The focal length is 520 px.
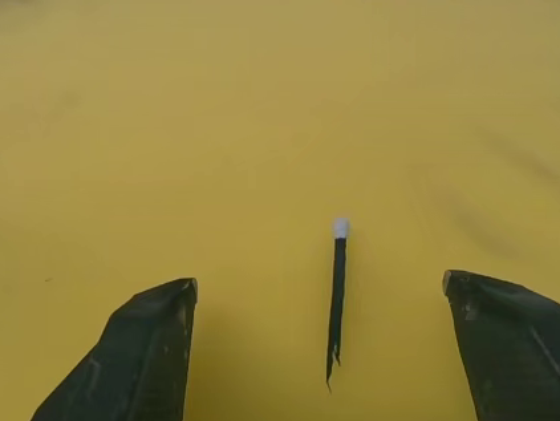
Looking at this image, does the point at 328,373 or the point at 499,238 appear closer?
the point at 328,373

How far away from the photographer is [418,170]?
0.149m

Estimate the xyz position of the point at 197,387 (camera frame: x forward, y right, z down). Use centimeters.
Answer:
(9.8, -1.6, 3.4)

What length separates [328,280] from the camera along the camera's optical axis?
0.118 meters

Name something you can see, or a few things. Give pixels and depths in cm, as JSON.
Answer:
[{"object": "short dark match", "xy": [337, 300], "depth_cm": 11.4}]

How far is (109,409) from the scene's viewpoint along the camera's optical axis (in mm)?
62

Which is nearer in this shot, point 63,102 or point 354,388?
point 354,388

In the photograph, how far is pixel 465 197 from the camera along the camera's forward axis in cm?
14.1

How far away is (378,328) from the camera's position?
0.354 feet

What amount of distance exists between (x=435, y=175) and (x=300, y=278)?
5.5cm

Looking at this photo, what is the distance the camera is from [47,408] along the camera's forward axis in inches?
2.50

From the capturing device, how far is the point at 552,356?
2.62 inches

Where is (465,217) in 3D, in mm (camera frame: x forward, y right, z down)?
(134, 48, 2)

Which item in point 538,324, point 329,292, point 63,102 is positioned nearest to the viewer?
point 538,324

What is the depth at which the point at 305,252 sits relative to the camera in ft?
0.409

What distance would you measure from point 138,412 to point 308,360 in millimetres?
46

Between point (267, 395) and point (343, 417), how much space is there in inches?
0.59

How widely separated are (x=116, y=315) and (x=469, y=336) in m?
0.065
